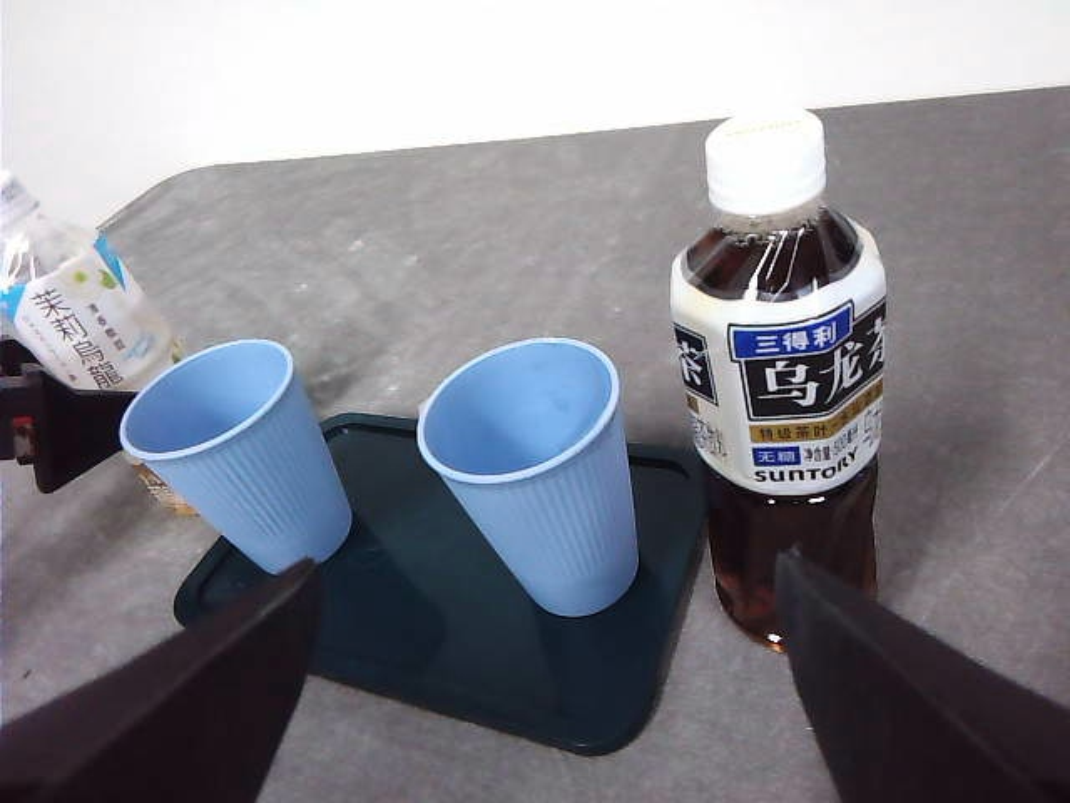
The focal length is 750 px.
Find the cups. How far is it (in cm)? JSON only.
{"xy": [243, 454], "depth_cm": 32.9}
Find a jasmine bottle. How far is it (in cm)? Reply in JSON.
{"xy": [76, 308], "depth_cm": 35.4}
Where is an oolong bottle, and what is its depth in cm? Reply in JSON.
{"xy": [778, 385], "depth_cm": 21.8}
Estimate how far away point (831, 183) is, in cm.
56.4
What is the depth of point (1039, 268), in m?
0.440
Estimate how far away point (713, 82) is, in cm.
67.0
